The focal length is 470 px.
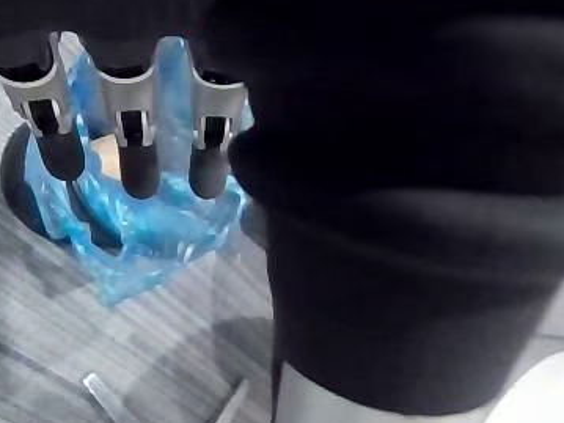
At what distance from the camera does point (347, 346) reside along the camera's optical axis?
69 mm

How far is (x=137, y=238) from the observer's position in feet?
1.535

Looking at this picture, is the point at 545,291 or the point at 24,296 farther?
the point at 24,296

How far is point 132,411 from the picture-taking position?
2.270 feet

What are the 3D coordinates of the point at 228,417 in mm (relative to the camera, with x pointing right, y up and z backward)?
(-93, -355, -784)

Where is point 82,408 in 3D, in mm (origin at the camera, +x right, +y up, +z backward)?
(-290, -284, -638)

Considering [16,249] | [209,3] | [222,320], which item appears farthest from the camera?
[222,320]

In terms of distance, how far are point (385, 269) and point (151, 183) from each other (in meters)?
0.123

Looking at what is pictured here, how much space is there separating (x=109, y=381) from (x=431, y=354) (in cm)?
70.4

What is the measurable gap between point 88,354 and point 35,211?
22.6 cm

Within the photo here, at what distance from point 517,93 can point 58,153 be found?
0.468ft

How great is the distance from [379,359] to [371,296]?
0.034 feet

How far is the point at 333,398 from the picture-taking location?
0.243 feet

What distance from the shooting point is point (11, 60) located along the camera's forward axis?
3.88 inches

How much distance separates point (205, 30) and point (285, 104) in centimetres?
1.5

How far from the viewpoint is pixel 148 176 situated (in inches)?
6.47

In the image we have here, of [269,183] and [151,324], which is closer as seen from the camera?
[269,183]

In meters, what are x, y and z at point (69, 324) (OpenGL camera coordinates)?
(-0.301, -0.160, -0.632)

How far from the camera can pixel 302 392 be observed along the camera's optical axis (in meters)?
0.079

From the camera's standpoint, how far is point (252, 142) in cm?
6.8

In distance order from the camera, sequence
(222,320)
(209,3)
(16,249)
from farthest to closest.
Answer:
(222,320)
(16,249)
(209,3)

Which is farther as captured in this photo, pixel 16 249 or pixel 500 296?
pixel 16 249

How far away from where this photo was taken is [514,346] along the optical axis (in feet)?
0.234
